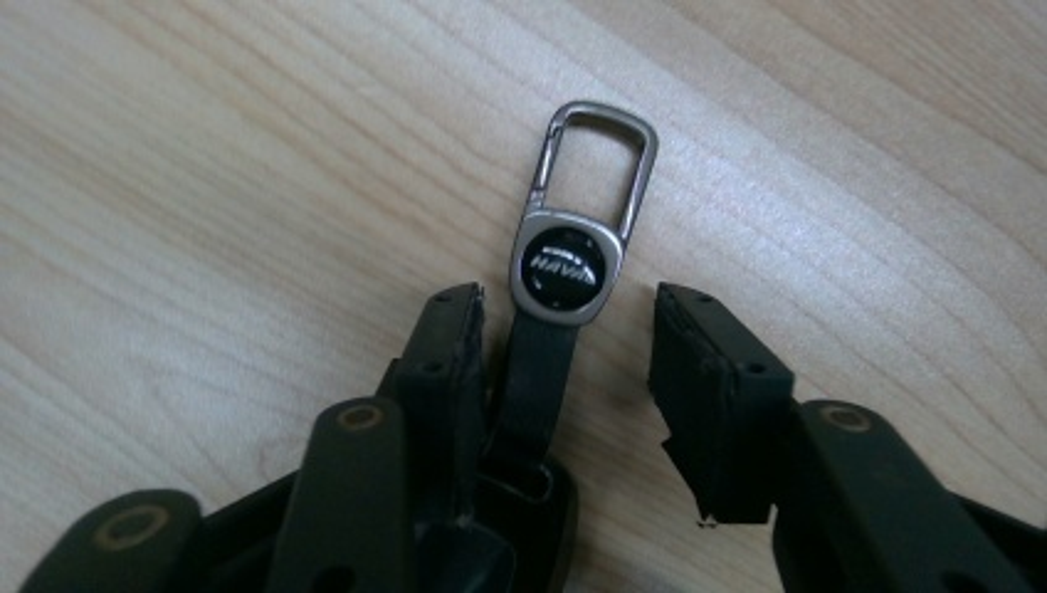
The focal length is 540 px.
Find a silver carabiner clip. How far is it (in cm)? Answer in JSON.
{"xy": [569, 253], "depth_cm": 10.1}
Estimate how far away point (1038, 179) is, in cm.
10.9
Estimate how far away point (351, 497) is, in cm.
5.4
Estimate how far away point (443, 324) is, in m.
0.08
